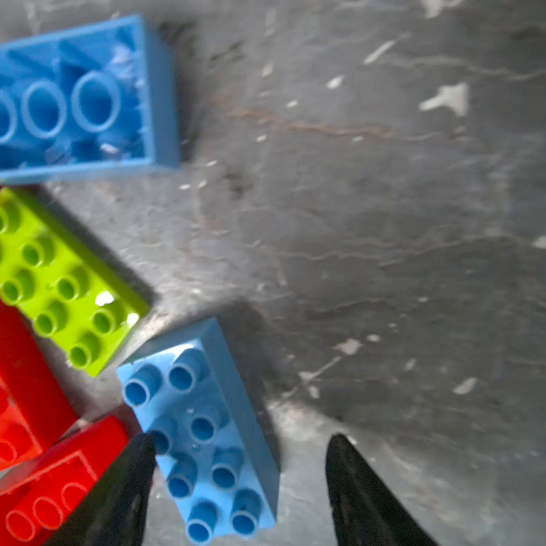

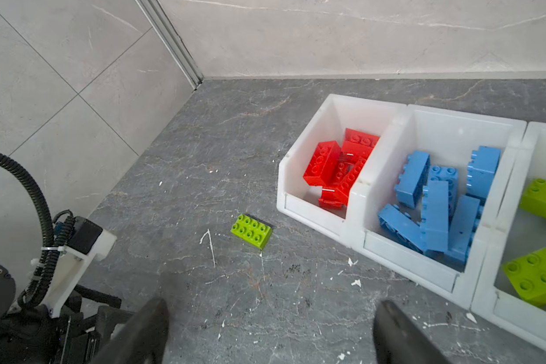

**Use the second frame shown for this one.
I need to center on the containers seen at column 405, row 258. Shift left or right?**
right

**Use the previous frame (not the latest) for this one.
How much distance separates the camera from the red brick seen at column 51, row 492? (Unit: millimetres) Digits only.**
116

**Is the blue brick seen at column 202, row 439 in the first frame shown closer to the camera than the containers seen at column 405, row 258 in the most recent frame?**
yes

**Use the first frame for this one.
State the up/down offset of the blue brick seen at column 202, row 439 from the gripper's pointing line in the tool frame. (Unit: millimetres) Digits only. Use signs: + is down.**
-3

